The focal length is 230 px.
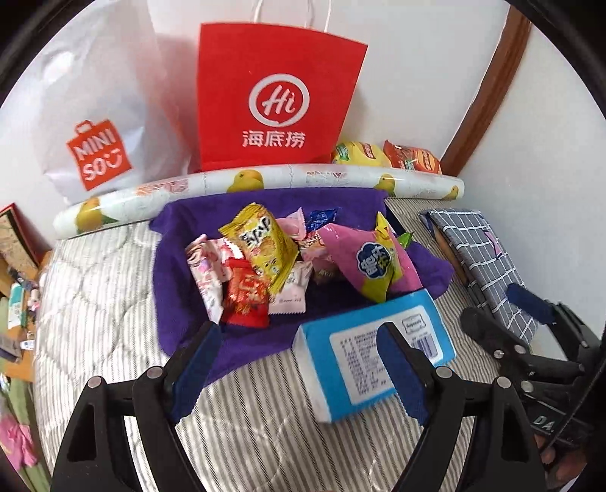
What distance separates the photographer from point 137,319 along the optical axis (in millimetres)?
212

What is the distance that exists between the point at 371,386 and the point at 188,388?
0.149 m

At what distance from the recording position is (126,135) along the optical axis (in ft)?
0.658

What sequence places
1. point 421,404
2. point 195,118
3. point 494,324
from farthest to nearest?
point 195,118
point 494,324
point 421,404

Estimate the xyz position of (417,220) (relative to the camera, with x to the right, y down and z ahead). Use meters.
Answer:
(0.240, -0.087, 0.422)

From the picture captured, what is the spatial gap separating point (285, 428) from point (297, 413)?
1.9 centimetres

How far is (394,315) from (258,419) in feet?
0.539

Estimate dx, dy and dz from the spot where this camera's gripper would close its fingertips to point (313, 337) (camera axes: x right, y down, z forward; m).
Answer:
(0.012, 0.026, 0.053)

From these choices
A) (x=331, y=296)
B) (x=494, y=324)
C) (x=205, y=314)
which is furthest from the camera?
(x=331, y=296)

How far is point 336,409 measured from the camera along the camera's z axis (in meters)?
0.153

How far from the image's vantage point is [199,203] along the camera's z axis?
0.953ft

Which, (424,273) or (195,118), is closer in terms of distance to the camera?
(424,273)

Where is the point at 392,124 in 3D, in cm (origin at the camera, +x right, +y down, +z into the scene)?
(22.8, -33.7, 46.1)

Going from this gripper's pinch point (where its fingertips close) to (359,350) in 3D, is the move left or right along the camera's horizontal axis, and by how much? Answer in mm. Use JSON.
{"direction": "right", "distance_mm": 51}

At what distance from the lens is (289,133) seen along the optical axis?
0.314 meters

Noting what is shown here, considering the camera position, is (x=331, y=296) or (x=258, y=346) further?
(x=331, y=296)

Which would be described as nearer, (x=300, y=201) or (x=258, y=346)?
(x=258, y=346)

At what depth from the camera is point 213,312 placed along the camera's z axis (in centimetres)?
20.9

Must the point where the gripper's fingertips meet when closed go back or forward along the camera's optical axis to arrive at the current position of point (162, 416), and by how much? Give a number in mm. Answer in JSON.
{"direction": "back", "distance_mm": 81}

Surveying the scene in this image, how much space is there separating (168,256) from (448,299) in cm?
39.3

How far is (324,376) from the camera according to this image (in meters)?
0.166

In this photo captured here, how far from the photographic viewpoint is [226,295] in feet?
0.746

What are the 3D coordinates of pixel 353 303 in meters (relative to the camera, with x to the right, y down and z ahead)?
(0.063, 0.047, 0.261)

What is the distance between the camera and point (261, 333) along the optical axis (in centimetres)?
20.1

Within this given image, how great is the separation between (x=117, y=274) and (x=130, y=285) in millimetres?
32

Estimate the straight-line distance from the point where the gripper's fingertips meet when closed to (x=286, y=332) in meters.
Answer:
0.083

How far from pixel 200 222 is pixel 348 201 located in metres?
0.231
